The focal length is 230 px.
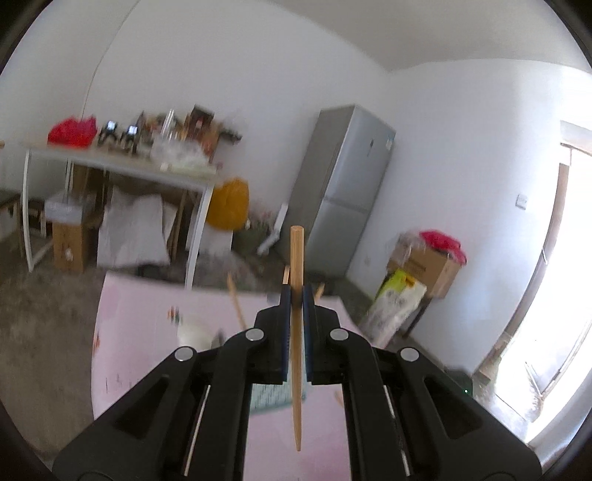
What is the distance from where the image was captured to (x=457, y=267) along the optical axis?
1.294m

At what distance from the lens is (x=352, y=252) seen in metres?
2.249

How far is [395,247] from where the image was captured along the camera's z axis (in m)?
1.528

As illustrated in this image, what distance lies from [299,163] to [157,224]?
1.535 metres

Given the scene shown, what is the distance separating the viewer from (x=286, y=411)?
0.985 ft

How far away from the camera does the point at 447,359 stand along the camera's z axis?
123.7cm

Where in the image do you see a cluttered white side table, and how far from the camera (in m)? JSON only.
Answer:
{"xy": [122, 167], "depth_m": 0.694}

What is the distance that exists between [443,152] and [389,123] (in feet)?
2.701

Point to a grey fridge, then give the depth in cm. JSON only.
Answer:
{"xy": [344, 207], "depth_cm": 200.6}

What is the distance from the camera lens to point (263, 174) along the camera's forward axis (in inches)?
86.06

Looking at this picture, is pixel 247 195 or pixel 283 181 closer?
pixel 247 195

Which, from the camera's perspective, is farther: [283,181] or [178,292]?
[283,181]

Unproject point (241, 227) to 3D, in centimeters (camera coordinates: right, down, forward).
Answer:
(-47.5, -6.5, 186.4)

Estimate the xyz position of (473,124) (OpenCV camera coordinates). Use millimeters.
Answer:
(1487, -943, 1318)

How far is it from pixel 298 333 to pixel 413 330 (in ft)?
6.137

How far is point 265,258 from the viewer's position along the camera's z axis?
7.180 feet

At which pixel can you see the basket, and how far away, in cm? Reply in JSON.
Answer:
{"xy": [274, 398], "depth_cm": 28.9}

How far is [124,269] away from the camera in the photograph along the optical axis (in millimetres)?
1135

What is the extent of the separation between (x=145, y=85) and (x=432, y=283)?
112.16 inches

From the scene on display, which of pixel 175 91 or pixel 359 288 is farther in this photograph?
pixel 359 288
